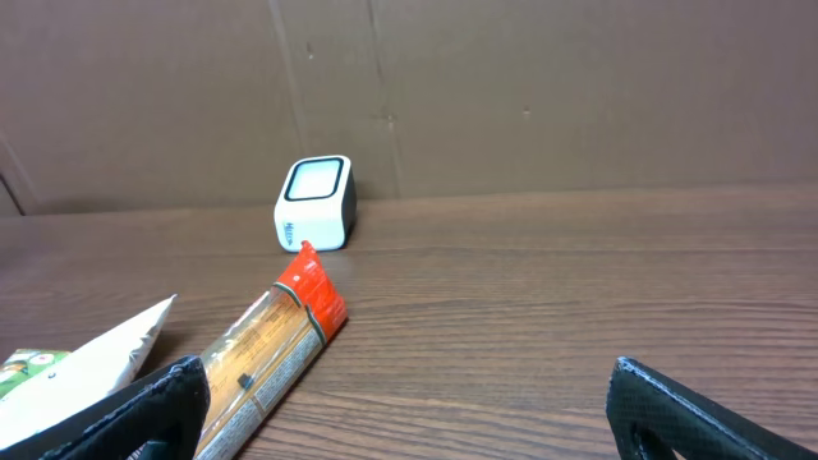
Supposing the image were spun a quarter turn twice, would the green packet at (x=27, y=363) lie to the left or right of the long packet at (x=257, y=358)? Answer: right
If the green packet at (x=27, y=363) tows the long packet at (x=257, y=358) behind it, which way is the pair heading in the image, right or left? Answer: left
